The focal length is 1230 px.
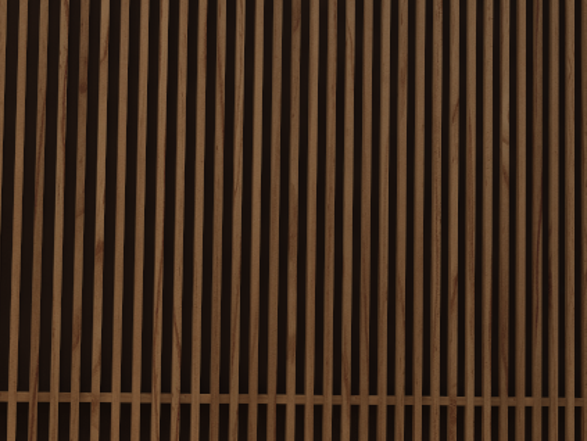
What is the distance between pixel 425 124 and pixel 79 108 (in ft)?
4.83

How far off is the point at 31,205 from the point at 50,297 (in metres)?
0.37

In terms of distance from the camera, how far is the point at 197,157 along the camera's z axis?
16.4 feet

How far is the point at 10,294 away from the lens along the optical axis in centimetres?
478

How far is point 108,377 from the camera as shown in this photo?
4.84 meters

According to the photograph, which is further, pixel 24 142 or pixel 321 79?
pixel 321 79

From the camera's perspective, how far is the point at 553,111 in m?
5.44

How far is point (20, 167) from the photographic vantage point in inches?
189

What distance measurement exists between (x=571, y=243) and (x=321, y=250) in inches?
44.5

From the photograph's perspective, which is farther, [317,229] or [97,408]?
[317,229]

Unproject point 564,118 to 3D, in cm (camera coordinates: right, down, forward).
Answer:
(121, -45, 550)

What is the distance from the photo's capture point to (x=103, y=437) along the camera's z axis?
189 inches

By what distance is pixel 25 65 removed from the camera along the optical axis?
4858mm

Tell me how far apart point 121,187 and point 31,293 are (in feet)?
1.78

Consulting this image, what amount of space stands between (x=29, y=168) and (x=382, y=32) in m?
1.58

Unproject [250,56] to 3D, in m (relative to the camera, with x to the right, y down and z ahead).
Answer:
(-0.18, -0.68, 5.16)

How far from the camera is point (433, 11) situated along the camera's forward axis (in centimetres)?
537

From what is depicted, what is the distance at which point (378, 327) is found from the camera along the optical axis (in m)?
5.13

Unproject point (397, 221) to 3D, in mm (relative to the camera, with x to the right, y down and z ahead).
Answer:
(440, 4, 5200)

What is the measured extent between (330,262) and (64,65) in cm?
132
